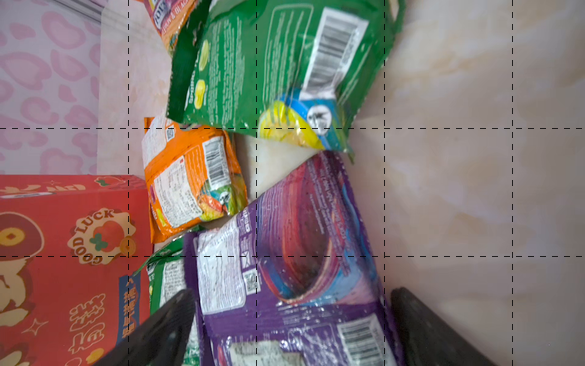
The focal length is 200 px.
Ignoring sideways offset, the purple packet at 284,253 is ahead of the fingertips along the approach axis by 1.7 centimetres.
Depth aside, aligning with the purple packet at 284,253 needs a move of 0.2 centimetres left and 1.1 centimetres up.
